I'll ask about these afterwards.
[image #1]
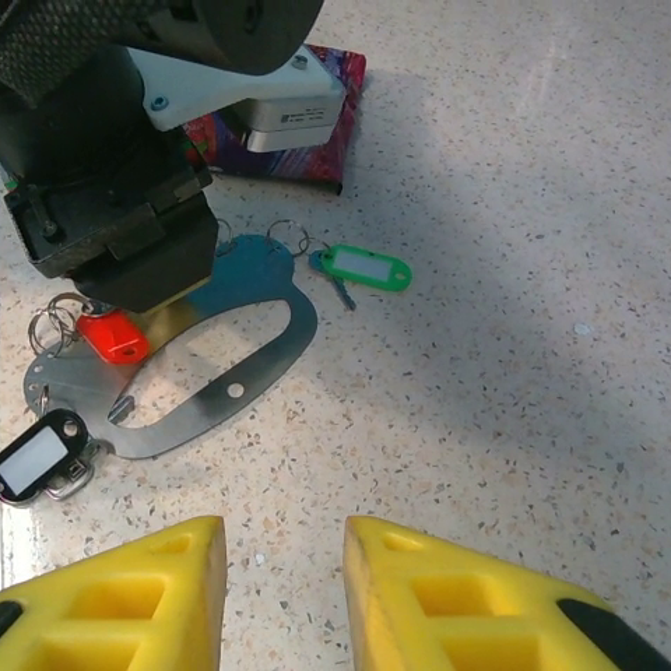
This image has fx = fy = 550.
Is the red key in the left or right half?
left

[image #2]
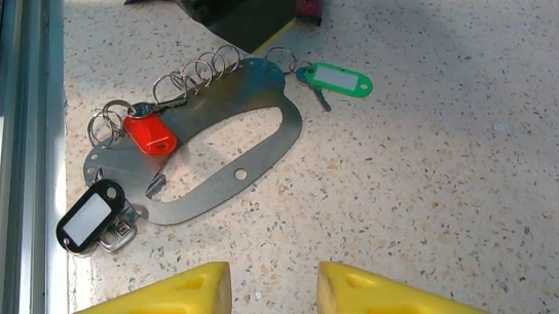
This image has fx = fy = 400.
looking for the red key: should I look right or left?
left

